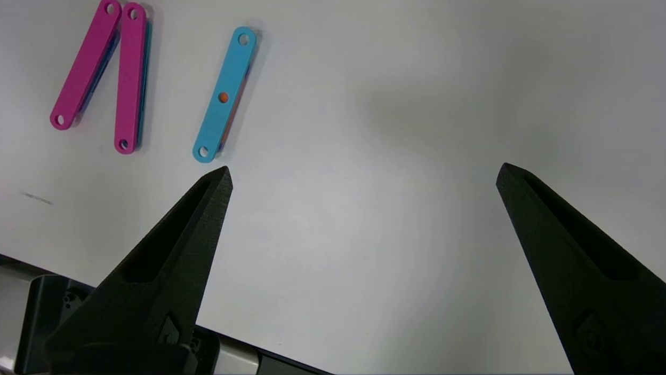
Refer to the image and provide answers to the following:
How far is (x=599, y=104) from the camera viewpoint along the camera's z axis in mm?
267

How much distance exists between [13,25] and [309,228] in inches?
13.12

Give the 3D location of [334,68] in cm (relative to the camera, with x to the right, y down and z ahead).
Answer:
(0.1, -9.9, 29.1)

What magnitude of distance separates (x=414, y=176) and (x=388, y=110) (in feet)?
0.195

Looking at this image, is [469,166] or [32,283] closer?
[469,166]

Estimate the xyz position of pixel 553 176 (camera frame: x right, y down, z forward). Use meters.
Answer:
(0.179, -0.009, 0.278)

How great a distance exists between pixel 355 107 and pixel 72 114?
259 millimetres

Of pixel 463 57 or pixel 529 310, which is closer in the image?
pixel 463 57

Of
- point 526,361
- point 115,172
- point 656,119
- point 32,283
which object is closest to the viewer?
point 656,119

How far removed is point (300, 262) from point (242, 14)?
222 mm

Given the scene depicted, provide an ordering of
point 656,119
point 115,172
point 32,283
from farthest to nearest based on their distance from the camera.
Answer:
point 32,283, point 115,172, point 656,119

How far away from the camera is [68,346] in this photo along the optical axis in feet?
0.208

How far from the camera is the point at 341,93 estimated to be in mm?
293

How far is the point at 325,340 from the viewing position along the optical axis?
330 mm

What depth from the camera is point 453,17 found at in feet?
0.895

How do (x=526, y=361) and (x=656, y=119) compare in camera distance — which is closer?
(x=656, y=119)

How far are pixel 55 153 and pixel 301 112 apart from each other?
251 mm

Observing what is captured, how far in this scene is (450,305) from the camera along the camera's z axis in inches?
12.05

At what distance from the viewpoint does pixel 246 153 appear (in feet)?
1.029

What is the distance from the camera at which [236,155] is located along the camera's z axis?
0.315 m

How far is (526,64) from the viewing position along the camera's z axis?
0.270m

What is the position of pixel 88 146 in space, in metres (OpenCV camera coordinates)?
(-0.235, -0.040, 0.336)

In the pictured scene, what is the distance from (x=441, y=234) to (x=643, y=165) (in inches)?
6.45
